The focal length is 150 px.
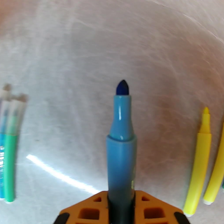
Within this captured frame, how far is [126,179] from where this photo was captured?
66 mm

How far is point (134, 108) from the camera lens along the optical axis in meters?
0.131

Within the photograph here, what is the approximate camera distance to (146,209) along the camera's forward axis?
6.4 cm

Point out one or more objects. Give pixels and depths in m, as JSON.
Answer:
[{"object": "uncapped pens", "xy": [223, 155], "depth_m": 0.116}]

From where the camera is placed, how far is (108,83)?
0.133 meters

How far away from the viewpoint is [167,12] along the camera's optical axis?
13.5 centimetres

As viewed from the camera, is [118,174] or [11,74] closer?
[118,174]

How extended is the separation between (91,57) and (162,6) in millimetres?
113

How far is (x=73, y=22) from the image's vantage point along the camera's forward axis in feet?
0.448

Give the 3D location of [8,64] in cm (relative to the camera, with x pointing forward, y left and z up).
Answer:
(13.7, 12.8, 6.0)

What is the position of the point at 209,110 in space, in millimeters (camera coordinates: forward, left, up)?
(130, -103, 4)

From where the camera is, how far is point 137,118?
0.131 metres

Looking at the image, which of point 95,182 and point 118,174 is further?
point 95,182

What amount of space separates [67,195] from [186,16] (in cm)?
25.1

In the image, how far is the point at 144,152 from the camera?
13.0 centimetres

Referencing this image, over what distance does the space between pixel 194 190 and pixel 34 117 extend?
180mm

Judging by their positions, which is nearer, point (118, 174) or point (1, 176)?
point (118, 174)

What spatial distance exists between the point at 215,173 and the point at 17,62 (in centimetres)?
25.9
